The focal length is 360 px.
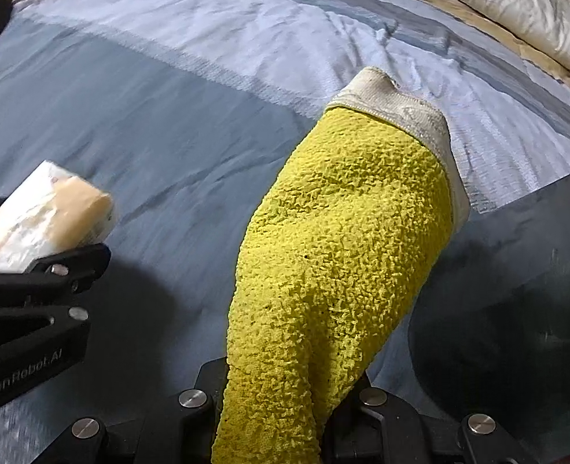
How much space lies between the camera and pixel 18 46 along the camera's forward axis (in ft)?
0.936

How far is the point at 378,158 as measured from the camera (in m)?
0.101

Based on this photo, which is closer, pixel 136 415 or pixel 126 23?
pixel 136 415

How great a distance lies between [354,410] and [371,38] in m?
0.479

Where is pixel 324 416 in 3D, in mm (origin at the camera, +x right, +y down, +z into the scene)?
(9, 41, 73)

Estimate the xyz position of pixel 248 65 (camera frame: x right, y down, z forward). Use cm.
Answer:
(-3.3, -15.5, 30.8)

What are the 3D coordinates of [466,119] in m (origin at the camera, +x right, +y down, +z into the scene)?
(0.196, -0.122, 0.339)

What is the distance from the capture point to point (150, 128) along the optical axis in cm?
22.9

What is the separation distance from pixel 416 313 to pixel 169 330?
0.388 feet

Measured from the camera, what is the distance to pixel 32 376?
0.082 meters

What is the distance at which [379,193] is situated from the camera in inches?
3.84

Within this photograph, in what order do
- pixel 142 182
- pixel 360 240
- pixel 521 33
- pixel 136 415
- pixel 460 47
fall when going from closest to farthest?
pixel 360 240 → pixel 136 415 → pixel 142 182 → pixel 460 47 → pixel 521 33

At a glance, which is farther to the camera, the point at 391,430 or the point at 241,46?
the point at 241,46

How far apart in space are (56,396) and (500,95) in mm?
581

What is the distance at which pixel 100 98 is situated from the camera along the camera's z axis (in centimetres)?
24.3

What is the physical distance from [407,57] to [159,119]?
0.340m

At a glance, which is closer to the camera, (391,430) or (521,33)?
(391,430)

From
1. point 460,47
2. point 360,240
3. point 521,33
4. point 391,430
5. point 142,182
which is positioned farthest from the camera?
point 521,33

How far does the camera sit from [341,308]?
0.273 feet

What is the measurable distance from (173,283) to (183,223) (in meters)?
0.036

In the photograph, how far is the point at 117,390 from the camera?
128 millimetres

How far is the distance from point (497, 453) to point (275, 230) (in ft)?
0.259

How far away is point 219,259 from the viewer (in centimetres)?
17.7
